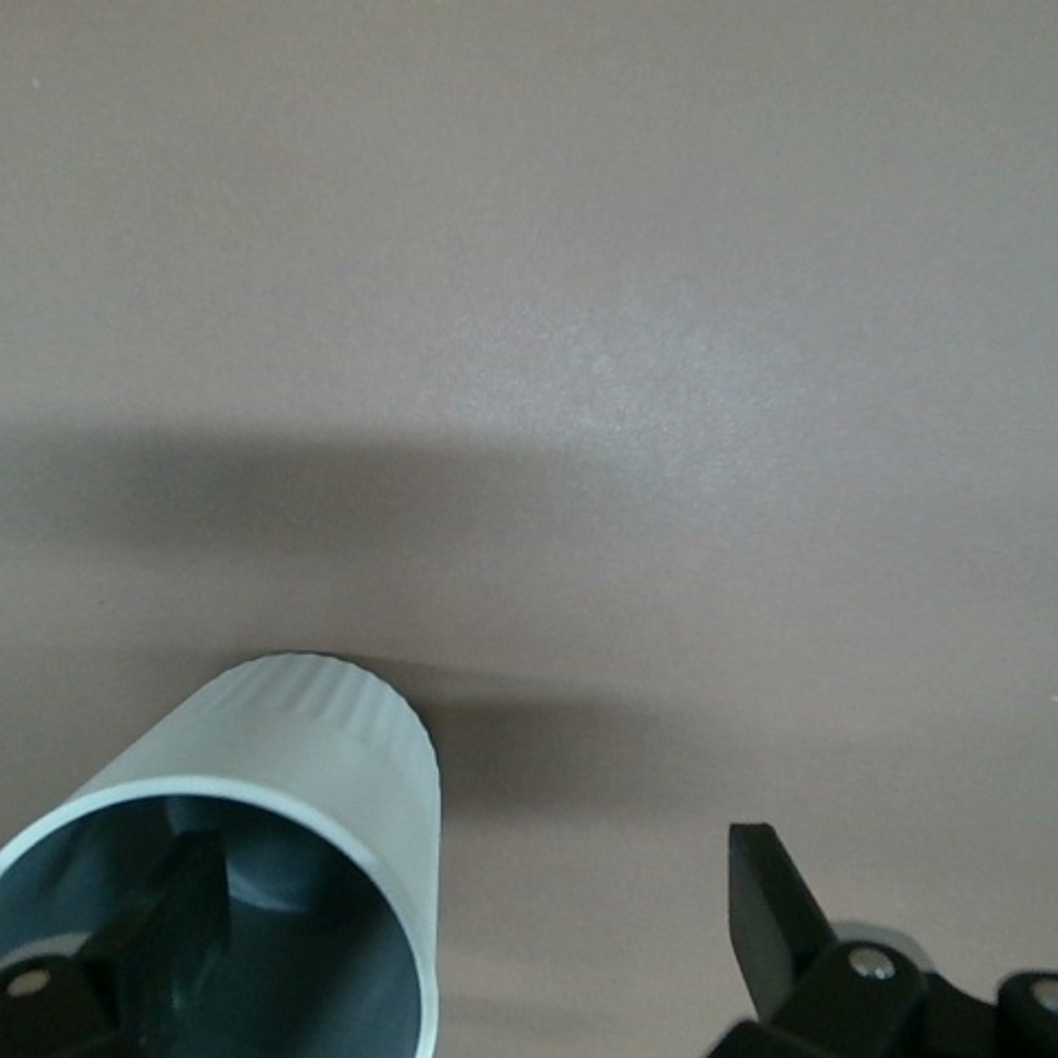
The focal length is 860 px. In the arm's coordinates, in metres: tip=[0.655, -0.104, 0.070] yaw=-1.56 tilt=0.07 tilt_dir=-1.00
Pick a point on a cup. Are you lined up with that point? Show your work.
Cup: at (344, 761)
Where the gripper would land: (478, 731)
Offset right in the image ≈ -0.026 m
Offset up in the image ≈ 0.014 m (as if seen from straight overhead; perspective puts the point's pixel below the landing spot)
Image right, in the arm's axes = (cos(yaw), sin(yaw)) = (cos(-1.56), sin(-1.56)) = (0.011, -1.000)
Image up, in the arm's axes = (-sin(yaw), cos(yaw)) = (1.000, 0.011)
Move = offset right × image right + offset up × image up = -0.026 × (0.011, -1.000) + 0.014 × (1.000, 0.011) = (0.014, 0.026) m
Goal = tip + move = (0.655, -0.104) + (0.014, 0.026) = (0.669, -0.078) m
Length of the move = √(0.014² + 0.026²) = 0.030 m
Lined up (within 0.02 m)? 0.030 ≥ 0.02, so no
